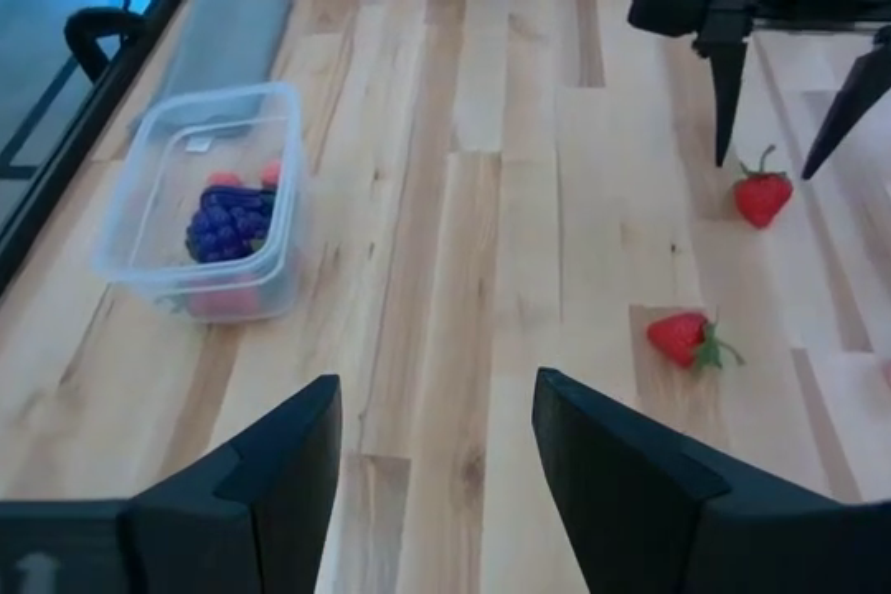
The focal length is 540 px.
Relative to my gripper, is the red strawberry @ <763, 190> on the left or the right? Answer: right
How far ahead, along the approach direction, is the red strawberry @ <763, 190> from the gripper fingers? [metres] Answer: 0.264 m
